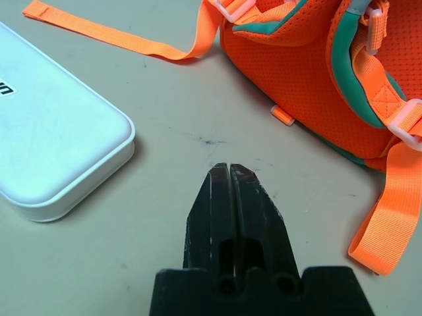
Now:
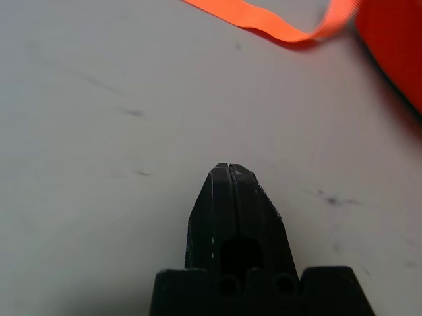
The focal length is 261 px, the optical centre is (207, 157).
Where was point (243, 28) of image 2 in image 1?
[147, 55]
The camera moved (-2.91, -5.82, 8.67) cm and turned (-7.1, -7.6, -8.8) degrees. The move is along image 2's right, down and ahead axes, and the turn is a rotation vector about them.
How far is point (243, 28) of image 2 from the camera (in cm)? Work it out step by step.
Same point in image 1: (147, 55)
Lens distortion: small
Corrected for the turn = (147, 55) rotated by (7.1, 7.6, 8.8) degrees = (199, 12)
Disparity in x = 199 - 243 = -44 px
Pixels from centre = 199 - 207 = -8 px
Depth = (focal length * move right - pixels from centre * move ahead) / disparity = (261 * (-2.91) - (-8) * 8.67) / (-44) = (-759.51 - (-69.36)) / (-44) = -690.15 / (-44) = 15.7 cm
